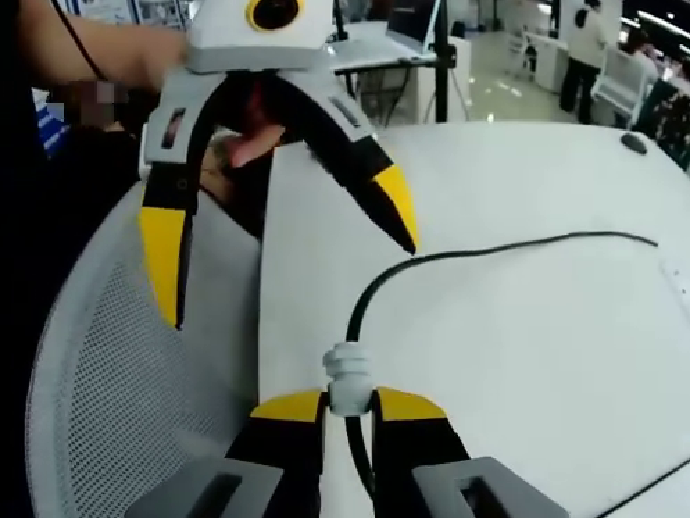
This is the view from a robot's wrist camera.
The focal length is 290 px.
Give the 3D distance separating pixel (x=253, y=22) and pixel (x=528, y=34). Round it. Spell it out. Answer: one hundred eighty-two inches
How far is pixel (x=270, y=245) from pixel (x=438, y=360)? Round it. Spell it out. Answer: nine inches
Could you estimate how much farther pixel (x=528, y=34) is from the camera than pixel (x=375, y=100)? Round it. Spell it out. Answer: fifteen inches
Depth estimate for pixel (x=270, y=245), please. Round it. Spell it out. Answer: fourteen inches
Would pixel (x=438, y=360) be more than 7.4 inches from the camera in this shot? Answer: yes
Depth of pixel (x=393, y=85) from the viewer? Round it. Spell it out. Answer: eighty-one inches
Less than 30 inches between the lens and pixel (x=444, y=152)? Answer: yes
